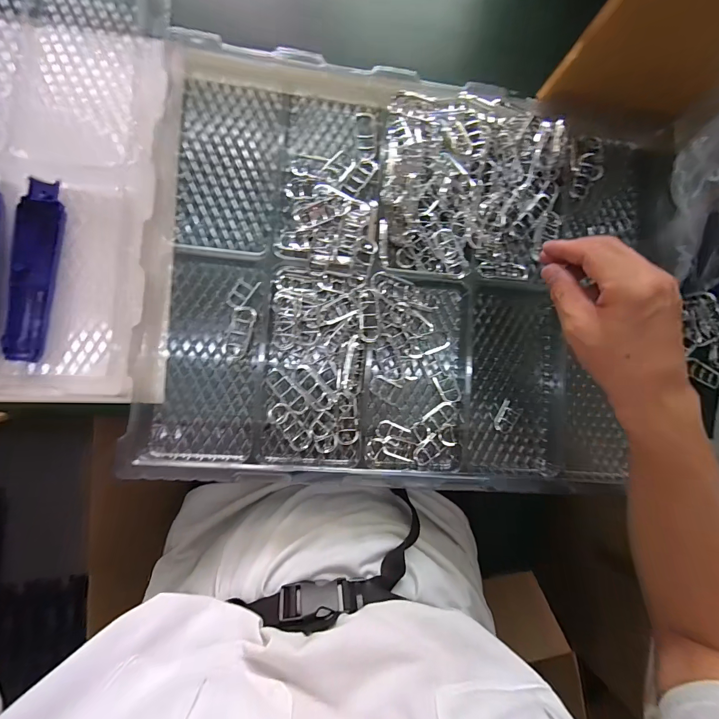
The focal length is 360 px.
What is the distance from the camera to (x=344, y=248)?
0.361 m

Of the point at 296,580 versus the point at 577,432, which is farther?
the point at 577,432

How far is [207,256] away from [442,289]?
248 millimetres

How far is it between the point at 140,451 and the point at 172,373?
0.076 metres

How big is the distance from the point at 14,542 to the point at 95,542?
1.536 feet

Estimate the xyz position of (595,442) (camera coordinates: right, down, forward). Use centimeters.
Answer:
(26.4, 9.3, 40.4)

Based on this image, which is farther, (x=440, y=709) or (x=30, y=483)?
(x=30, y=483)

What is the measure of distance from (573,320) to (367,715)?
32.0 cm

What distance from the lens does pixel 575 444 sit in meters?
0.406

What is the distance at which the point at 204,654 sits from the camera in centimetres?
26.3

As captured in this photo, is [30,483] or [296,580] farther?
[30,483]

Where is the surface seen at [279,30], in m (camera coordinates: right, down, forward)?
(-0.181, -0.743, 0.814)

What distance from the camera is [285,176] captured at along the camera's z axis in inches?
14.93

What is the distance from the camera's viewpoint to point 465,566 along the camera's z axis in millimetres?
433

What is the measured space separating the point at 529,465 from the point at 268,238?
0.367m

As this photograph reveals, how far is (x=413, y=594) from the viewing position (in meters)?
0.336

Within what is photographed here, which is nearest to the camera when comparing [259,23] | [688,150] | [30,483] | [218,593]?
[218,593]

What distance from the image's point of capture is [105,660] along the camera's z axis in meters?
0.229

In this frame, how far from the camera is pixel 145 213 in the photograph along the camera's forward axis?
346 mm

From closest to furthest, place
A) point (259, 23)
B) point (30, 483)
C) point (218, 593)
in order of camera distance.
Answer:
point (218, 593), point (30, 483), point (259, 23)

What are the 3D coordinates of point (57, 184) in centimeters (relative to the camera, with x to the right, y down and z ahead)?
(-28.6, -16.6, 34.3)

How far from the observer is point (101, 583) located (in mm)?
448

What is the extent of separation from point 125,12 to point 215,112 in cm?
13.4
